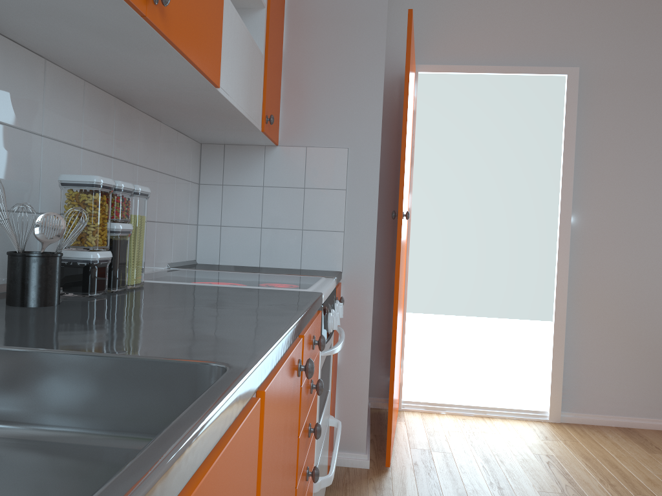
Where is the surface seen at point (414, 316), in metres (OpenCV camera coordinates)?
(2.74, 2.06, 15.68)

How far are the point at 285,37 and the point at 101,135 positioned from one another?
3.91ft

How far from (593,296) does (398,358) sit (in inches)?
50.6

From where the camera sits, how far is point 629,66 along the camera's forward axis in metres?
3.29

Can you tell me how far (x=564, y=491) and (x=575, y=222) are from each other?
5.13ft

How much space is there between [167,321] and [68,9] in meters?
0.61

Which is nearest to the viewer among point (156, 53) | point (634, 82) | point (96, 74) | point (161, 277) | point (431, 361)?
point (156, 53)

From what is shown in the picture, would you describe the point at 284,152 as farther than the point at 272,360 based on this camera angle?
Yes

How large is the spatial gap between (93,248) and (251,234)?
1378 millimetres

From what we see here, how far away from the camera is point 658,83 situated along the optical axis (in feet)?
10.8

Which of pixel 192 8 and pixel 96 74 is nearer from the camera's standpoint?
pixel 192 8

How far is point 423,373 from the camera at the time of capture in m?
9.06

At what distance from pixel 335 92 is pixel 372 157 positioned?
0.34 metres

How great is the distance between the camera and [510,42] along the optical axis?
3.36 m

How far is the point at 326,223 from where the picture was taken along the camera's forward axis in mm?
2553

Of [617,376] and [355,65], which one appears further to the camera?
[617,376]

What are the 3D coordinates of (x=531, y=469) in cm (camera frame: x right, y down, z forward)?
(99, 104, 261)

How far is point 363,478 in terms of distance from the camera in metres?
2.42

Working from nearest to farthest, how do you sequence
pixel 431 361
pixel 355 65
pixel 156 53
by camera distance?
pixel 156 53 → pixel 355 65 → pixel 431 361

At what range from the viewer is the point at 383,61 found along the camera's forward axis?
2.53 metres

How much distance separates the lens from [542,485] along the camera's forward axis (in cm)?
244

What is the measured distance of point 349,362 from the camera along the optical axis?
2.55 m

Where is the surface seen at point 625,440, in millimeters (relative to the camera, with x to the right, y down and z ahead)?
(1671, 1065, 3070)
